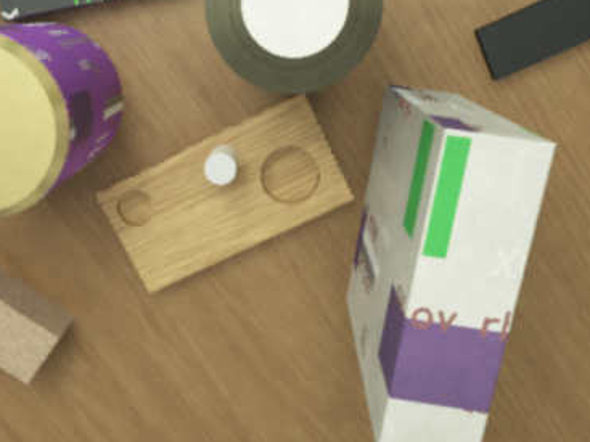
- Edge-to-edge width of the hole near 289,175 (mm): 30 mm
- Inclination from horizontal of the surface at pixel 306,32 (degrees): 0 deg
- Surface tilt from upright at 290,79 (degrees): 28 deg
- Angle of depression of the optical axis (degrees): 75 deg
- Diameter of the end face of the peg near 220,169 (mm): 15 mm
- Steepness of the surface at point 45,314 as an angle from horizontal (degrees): 90 deg
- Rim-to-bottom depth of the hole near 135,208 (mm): 7 mm
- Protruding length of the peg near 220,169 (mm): 25 mm
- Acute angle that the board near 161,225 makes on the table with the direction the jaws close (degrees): 28 deg
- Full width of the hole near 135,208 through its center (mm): 20 mm
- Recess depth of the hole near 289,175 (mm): 10 mm
